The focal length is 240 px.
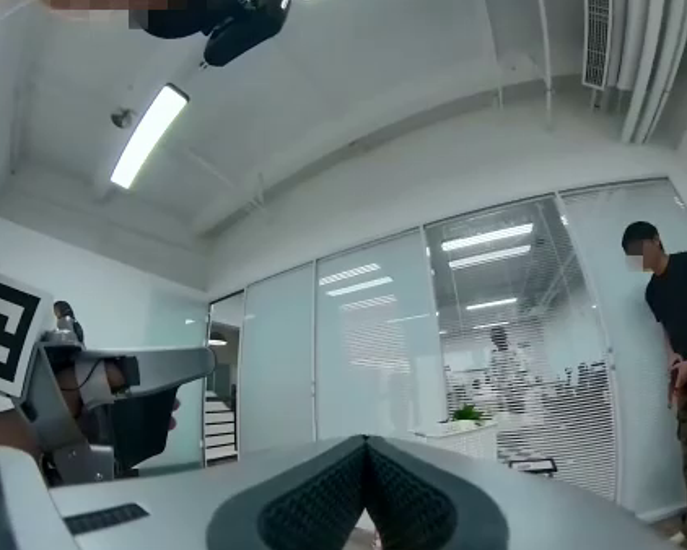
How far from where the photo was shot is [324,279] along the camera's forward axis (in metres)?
2.353

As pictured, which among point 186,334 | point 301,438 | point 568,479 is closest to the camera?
point 568,479

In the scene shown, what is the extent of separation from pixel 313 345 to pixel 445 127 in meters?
2.499

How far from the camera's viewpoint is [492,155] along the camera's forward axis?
73.74 inches

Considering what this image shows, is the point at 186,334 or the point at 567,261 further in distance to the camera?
the point at 186,334

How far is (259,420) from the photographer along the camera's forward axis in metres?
2.161

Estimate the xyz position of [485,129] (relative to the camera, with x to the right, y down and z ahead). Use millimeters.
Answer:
(1287, -1438, 2001)

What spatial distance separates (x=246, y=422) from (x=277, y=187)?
2839mm

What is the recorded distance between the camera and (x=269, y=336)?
8.176 ft

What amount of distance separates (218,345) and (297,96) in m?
3.035

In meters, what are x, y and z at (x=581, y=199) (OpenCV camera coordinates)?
(1.720, -0.651, 1.343)

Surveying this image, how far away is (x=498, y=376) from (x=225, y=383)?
10.117 feet

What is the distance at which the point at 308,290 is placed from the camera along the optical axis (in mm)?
2411

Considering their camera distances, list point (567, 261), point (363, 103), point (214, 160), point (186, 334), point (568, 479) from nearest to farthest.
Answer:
point (568, 479) → point (567, 261) → point (363, 103) → point (214, 160) → point (186, 334)

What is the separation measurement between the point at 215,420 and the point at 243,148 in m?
3.333

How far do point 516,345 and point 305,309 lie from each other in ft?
5.935

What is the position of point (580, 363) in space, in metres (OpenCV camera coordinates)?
(1.423, 0.479, 1.020)

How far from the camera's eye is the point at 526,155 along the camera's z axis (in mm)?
1698

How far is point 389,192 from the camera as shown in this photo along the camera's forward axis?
7.586ft

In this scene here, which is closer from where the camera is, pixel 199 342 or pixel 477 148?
pixel 477 148

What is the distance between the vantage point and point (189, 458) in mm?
2424

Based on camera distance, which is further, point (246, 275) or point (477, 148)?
point (246, 275)

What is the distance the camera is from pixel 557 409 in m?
0.995
